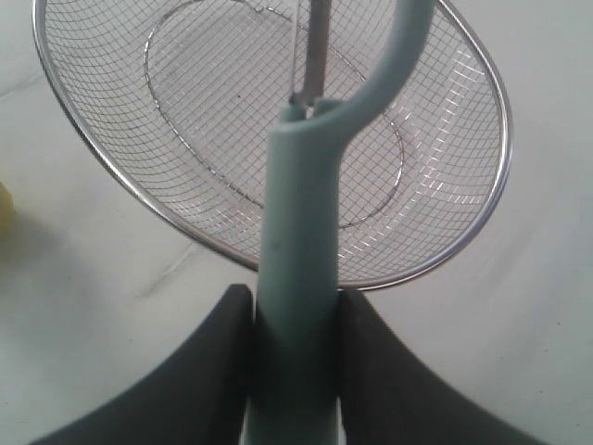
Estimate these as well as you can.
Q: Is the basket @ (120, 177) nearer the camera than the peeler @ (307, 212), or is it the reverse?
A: the peeler
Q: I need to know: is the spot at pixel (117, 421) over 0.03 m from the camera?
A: yes
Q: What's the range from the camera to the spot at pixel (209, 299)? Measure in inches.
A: approximately 11.3 in
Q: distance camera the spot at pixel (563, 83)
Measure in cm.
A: approximately 32.4 cm
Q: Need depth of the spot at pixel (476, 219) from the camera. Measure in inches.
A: approximately 9.3 in
